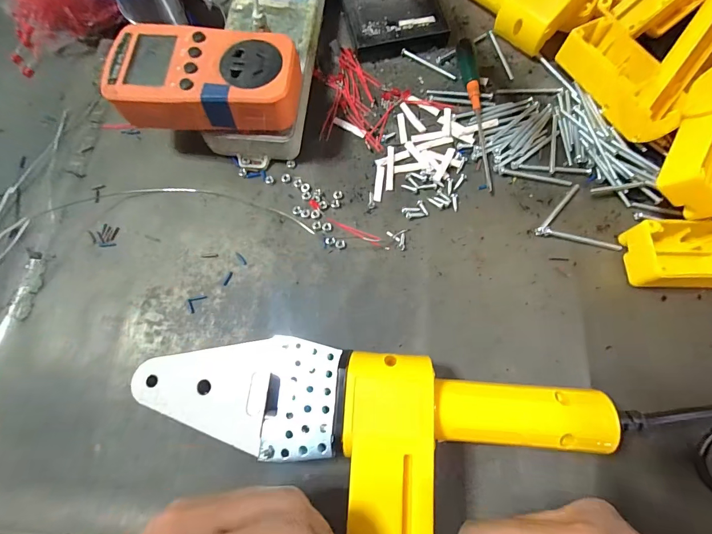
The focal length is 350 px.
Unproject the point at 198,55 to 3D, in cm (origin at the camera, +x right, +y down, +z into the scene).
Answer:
(-10.7, -14.4, 23.8)

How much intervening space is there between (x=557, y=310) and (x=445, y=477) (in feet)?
0.453

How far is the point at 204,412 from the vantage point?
0.214 m

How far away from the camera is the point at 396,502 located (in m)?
0.173

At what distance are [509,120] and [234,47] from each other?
0.220 m

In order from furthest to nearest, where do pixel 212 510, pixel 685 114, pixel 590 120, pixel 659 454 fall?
pixel 590 120
pixel 685 114
pixel 659 454
pixel 212 510

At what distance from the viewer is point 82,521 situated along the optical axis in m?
0.213

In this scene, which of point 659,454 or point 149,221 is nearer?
point 659,454

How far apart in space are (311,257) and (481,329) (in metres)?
0.134

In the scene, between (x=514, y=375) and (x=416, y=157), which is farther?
(x=416, y=157)

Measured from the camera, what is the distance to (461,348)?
0.243m

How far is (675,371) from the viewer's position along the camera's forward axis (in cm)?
23.7

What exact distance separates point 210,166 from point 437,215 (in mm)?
187

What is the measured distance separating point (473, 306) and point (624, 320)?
107mm

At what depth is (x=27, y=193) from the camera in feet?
0.914

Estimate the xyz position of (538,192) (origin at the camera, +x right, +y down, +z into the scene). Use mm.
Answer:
(147, -60, 282)

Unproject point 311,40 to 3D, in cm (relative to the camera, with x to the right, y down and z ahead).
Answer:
(-3.7, -18.8, 29.1)

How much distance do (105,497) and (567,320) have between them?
1.064 ft

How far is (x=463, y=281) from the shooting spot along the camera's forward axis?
0.844 ft

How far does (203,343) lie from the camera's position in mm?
244

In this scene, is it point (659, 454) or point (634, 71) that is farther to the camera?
point (634, 71)

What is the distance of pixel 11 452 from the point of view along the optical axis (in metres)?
0.226

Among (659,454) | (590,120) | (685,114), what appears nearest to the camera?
(659,454)
